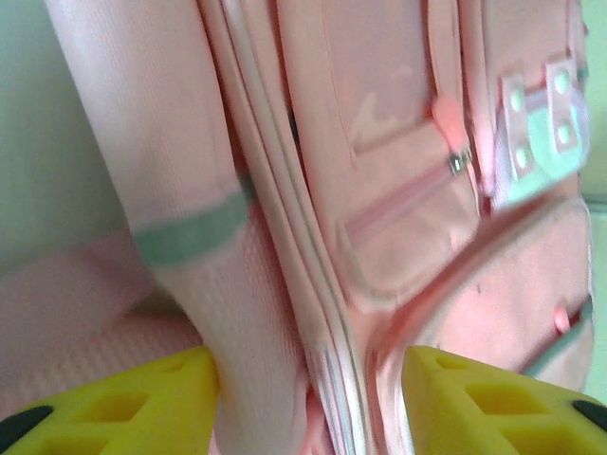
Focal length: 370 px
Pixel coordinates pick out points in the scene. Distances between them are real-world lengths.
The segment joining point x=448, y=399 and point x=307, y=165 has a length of 3.0 in.
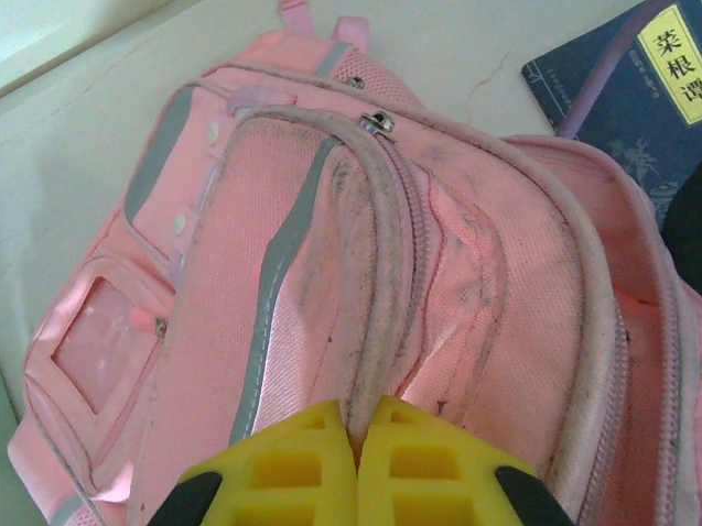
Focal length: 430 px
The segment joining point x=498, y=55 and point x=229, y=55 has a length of 9.9 in.
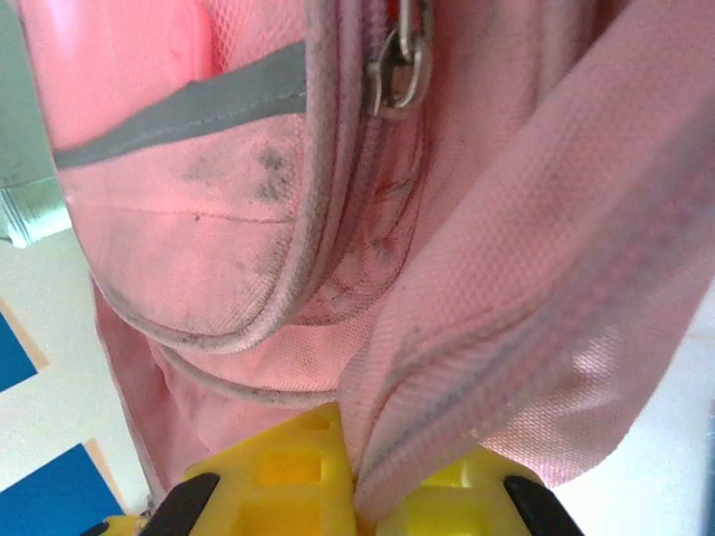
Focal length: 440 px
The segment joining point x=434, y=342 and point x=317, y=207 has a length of 2.0 in.
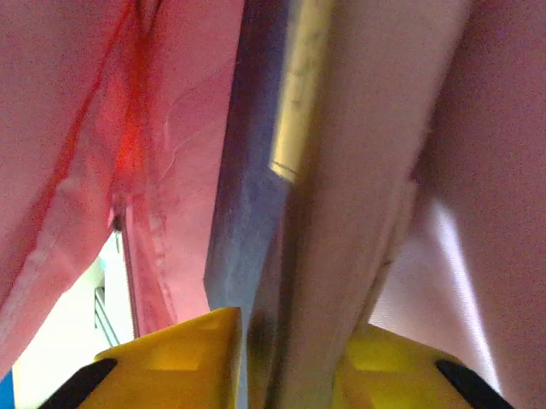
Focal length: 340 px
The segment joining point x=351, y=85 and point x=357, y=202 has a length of 1.0 in.
